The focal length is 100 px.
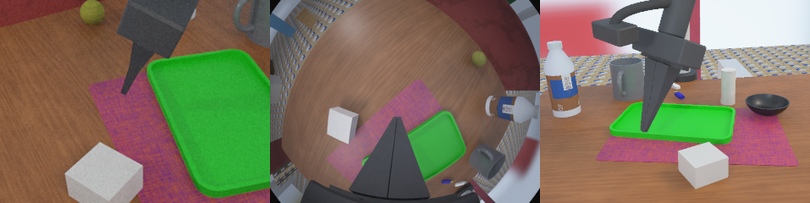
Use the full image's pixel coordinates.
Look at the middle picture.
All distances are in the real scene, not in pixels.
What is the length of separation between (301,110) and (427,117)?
0.34m

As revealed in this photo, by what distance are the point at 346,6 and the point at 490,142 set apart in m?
2.12

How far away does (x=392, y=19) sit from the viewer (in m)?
0.18

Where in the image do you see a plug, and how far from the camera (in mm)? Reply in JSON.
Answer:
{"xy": [447, 181], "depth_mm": 215}

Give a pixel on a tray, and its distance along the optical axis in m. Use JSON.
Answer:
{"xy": [436, 144], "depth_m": 0.207}

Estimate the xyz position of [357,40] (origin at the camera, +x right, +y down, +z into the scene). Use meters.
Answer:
(-0.109, -0.139, 0.179)

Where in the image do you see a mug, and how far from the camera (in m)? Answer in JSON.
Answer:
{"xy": [485, 162], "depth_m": 0.164}

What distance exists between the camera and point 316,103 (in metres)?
0.18

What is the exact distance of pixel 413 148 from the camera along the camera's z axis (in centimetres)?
20.2

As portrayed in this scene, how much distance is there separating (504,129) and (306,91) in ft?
2.22

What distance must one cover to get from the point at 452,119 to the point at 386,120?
0.14m

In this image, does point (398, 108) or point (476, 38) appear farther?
point (476, 38)

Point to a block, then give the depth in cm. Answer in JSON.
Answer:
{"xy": [342, 124], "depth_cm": 15.4}

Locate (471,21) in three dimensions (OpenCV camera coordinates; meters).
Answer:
(0.271, -0.327, 0.247)

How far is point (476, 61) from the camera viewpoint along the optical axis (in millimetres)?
188

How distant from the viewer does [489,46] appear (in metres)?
0.28

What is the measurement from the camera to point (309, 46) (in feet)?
2.73

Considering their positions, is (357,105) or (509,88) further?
(509,88)

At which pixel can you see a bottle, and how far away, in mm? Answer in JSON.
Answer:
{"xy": [510, 108], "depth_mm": 134}

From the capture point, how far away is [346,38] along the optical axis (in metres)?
0.18

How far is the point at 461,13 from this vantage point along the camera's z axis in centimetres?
24.7

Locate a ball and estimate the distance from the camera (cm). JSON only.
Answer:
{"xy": [478, 58], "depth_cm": 17.7}
